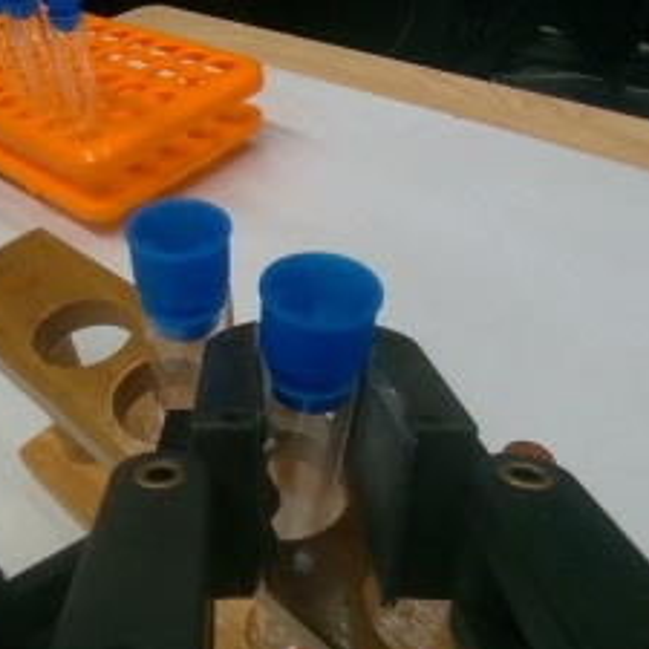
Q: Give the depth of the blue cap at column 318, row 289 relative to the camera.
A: Roughly 7.9 cm.
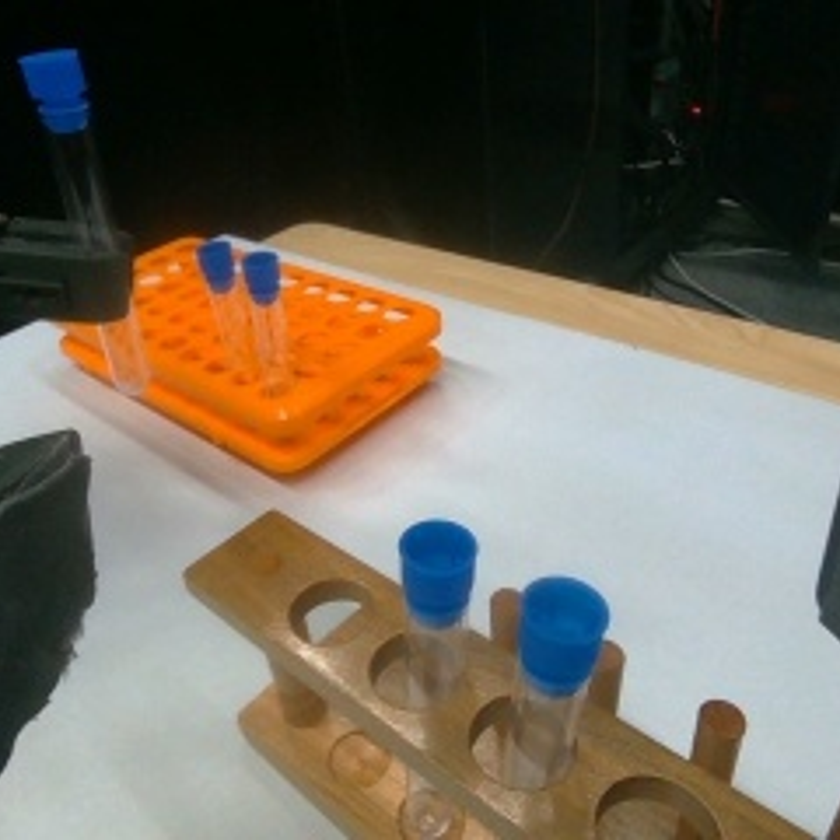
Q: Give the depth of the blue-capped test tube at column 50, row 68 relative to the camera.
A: Roughly 21.0 cm.
